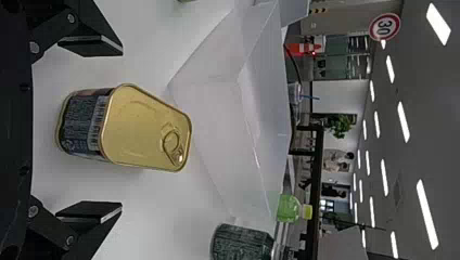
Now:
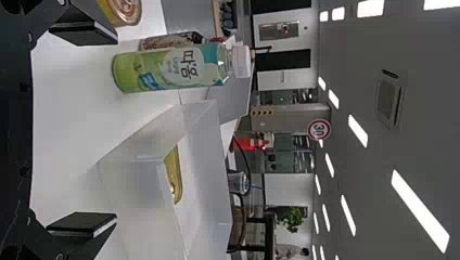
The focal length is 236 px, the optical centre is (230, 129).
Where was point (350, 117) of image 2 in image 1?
[431, 7]
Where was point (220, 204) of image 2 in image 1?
[280, 116]
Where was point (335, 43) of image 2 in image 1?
out of view
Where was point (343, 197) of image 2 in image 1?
[400, 104]
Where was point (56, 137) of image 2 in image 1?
[130, 60]
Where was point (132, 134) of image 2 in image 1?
[195, 51]
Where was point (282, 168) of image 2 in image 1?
[333, 74]
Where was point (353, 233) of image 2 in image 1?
[405, 139]
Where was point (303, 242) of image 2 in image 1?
[348, 147]
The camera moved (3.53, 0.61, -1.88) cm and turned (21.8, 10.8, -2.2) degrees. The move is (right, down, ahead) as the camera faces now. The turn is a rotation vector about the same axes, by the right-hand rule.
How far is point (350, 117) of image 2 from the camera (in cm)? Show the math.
In image 1: (431, 7)
Lens distortion: small
With the camera's turn undone = (431, 7) rotated by (-21.8, -10.8, 2.2) degrees = (352, 119)
Parallax in x = 352 − 350 = 2 px, too small to triangulate
Estimated depth ≈ 560.3 cm
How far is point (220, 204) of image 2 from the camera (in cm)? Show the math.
In image 1: (280, 116)
Lens distortion: small
With the camera's turn undone = (280, 116) rotated by (-21.8, -10.8, 2.2) degrees = (234, 209)
Parallax in x = 234 − 220 = 14 px
Pixels from centre = 234 − 230 = 4 px
Depth = (focal length × move right − pixels from centre × move ahead) ÷ parallax = (236 × 3.53 − 4 × (-1.88)) ÷ 14 = (833.08 − (-7.52)) ÷ 14 = 840.6 ÷ 14 = 60.0 cm
